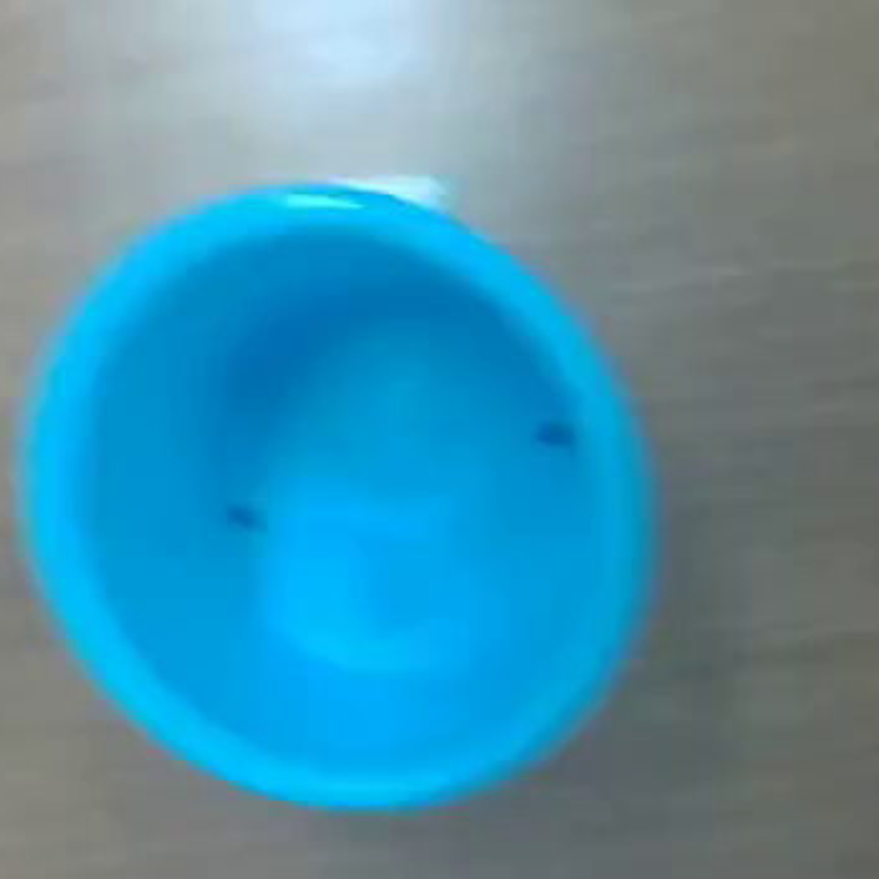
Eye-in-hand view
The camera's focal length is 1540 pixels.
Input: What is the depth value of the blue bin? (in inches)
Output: around 12.5in
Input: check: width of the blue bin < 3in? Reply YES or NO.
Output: NO
